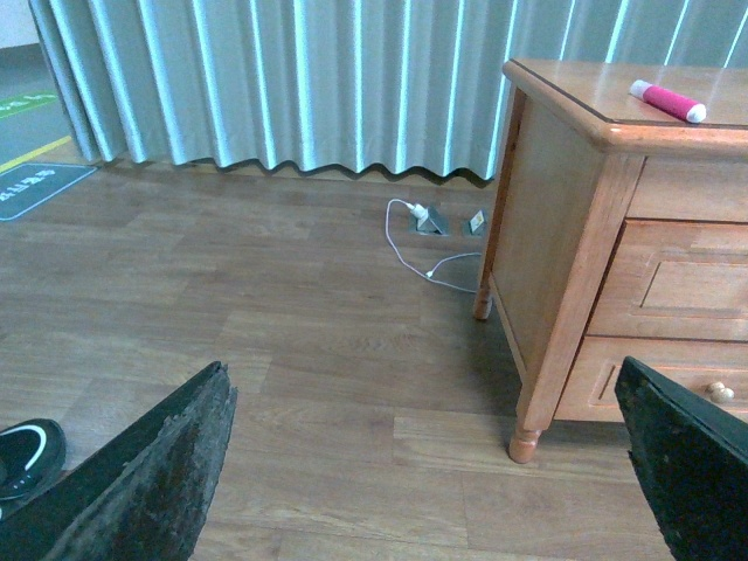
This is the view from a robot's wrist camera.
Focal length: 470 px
- Is the fingertip distance to the pink marker shorter than 20 cm?
[1] Yes
[2] No
- 2
